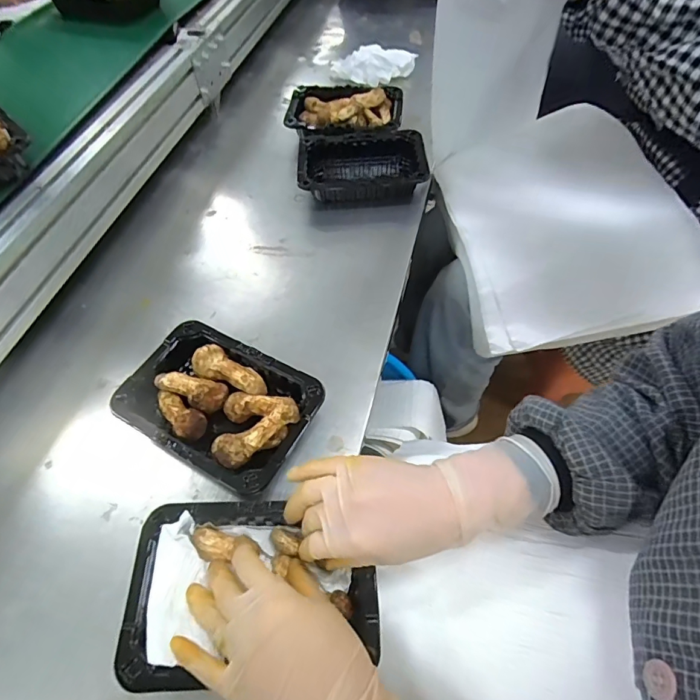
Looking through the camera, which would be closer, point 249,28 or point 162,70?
point 162,70

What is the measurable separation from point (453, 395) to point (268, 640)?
60.7cm

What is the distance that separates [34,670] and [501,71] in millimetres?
828

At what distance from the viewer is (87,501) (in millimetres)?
438

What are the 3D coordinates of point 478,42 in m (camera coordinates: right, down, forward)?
(0.157, -0.375, 0.542)

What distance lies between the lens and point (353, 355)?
0.51 m

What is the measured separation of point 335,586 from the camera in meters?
0.36

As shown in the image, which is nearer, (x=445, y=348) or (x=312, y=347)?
(x=312, y=347)

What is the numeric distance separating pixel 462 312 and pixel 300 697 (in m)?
0.52

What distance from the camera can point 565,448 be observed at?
12.73 inches

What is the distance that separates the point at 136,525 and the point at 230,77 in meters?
0.79

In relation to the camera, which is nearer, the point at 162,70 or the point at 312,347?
the point at 312,347

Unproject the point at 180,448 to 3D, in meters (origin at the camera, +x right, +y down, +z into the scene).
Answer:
(-0.154, 0.089, 0.405)

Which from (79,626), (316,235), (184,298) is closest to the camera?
(79,626)

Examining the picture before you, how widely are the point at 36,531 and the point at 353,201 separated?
55.5 cm

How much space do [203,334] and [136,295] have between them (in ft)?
0.55

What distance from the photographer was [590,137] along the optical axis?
2.252 feet

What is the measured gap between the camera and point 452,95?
2.104ft

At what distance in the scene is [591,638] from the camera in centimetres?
30.8

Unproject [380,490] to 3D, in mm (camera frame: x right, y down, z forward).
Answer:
(22, 100, 318)

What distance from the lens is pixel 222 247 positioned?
0.63 m

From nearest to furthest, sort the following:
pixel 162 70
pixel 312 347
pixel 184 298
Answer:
1. pixel 312 347
2. pixel 184 298
3. pixel 162 70

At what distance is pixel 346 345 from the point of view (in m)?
0.51
